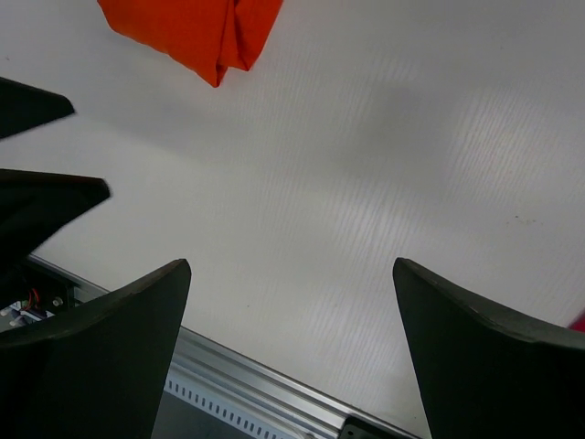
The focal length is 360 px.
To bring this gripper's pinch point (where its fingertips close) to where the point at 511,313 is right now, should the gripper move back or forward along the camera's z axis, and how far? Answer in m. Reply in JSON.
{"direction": "back", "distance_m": 0.060}

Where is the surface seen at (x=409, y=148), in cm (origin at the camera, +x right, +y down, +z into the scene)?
(9.5, -6.2, 29.1)

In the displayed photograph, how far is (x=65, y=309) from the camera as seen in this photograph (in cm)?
51.2

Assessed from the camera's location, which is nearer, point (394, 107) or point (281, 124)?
point (394, 107)

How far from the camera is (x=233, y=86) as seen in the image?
12.65 inches

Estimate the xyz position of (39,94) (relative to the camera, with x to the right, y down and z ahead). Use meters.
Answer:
(-0.164, -0.084, 0.228)

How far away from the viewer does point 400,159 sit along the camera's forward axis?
11.65 inches

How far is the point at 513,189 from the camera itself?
0.276 meters

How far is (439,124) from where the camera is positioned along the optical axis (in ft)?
0.910

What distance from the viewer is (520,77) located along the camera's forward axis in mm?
249

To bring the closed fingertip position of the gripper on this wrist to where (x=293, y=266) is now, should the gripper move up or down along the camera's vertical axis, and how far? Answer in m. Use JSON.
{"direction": "down", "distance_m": 0.026}

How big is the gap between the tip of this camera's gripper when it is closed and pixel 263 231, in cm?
21.8

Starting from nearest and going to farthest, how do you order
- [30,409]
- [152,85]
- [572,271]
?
[30,409]
[572,271]
[152,85]

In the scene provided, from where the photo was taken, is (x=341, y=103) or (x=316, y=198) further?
(x=316, y=198)

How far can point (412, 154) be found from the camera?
0.956 ft

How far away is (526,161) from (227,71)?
0.842 ft

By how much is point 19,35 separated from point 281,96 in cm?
30.6

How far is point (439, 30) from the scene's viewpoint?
25.6 cm

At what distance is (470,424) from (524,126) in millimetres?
245

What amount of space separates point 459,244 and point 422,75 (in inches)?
5.59

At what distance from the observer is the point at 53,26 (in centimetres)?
36.3

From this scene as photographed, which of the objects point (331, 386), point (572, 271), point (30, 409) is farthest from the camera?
point (331, 386)

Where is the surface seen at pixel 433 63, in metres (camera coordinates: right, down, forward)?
(0.105, -0.120, 0.264)

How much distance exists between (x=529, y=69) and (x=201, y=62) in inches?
9.76

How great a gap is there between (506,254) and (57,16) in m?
0.482

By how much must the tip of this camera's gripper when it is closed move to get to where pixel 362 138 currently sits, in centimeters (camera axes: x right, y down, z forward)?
(5.9, -9.0, 15.1)

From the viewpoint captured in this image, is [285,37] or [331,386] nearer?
[285,37]
